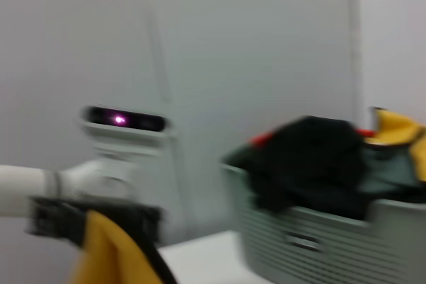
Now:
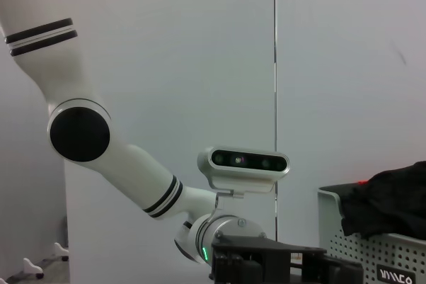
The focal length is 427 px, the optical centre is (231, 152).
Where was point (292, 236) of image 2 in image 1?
[201, 198]
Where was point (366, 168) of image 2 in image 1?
[259, 122]
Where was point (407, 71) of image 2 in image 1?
[285, 22]
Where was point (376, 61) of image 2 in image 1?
[256, 16]
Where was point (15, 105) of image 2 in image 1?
out of view
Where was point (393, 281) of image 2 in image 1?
[302, 245]
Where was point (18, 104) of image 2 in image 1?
out of view
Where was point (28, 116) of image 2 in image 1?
out of view
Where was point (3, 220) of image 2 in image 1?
out of view
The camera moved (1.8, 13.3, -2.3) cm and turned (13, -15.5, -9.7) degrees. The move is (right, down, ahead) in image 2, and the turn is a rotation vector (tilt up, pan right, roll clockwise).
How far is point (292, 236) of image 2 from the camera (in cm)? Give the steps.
In image 1: (201, 198)
Lens distortion: small
Corrected for the turn = (201, 198) rotated by (-13, 15.5, 9.7) degrees = (303, 306)
Disparity in y = 306 - 236 = 70 px
Pixels from centre = 306 - 152 = 154 px
Depth = (focal length × move down - pixels from centre × move ahead) / disparity = (427 × 13.3 - 154 × (-2.3)) / 70 = (5679.1 - (-354.2)) / 70 = 6033.3 / 70 = 86.2 cm
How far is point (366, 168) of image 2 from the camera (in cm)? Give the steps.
In image 1: (259, 122)
Lens distortion: small
Corrected for the turn = (259, 122) rotated by (-13, 15.5, 9.7) degrees = (378, 237)
Disparity in y = 237 - 168 = 69 px
Pixels from centre = 237 - 152 = 85 px
Depth = (focal length × move down - pixels from centre × move ahead) / disparity = (427 × 13.3 - 85 × (-2.3)) / 69 = (5679.1 - (-195.5)) / 69 = 5874.6 / 69 = 85.1 cm
